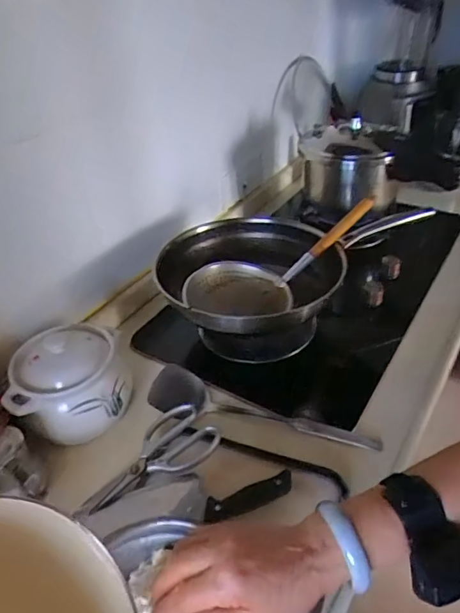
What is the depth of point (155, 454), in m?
0.664
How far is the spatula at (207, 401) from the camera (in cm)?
74.0
